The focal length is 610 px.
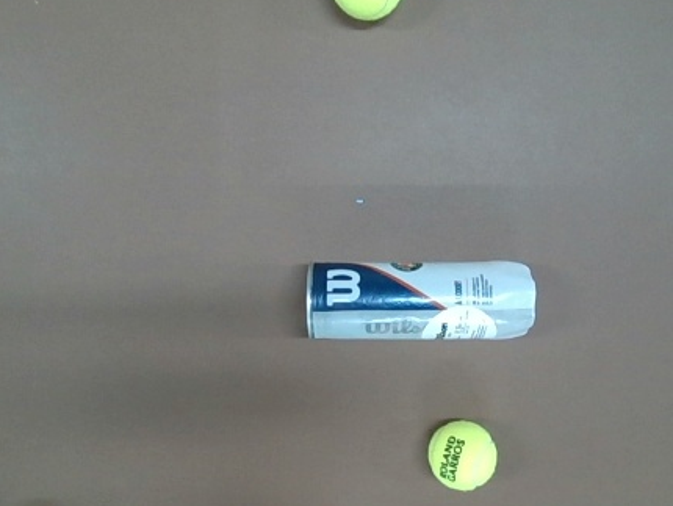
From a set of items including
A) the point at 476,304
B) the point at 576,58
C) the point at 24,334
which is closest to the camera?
the point at 476,304

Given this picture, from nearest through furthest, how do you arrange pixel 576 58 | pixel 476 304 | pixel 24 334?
pixel 476 304, pixel 576 58, pixel 24 334

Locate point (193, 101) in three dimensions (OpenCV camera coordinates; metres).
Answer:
(-0.141, -0.148, 0.614)

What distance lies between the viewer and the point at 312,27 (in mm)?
603

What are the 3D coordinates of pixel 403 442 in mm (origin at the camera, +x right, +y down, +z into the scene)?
(72, 204, 637)

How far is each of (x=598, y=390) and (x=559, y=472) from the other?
9.9cm

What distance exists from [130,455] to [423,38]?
53.0 cm

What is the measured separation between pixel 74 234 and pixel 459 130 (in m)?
0.405

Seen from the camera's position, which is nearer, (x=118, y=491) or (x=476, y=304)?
(x=476, y=304)

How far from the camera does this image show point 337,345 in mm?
631

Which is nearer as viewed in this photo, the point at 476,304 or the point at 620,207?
the point at 476,304

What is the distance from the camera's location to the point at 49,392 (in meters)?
0.649

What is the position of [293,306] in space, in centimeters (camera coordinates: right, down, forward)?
(-4.4, 5.6, 62.9)

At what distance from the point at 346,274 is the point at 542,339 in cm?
22.4

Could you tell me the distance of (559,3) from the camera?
0.590 meters

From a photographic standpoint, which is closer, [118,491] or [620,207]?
[620,207]

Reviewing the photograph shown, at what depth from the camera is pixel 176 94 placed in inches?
24.20

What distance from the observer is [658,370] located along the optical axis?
0.616 meters

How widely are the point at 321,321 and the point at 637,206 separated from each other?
0.338 meters

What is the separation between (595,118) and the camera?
23.52 inches

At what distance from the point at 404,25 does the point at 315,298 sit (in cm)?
27.6

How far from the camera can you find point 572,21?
59.1cm

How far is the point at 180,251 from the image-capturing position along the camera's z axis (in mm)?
629
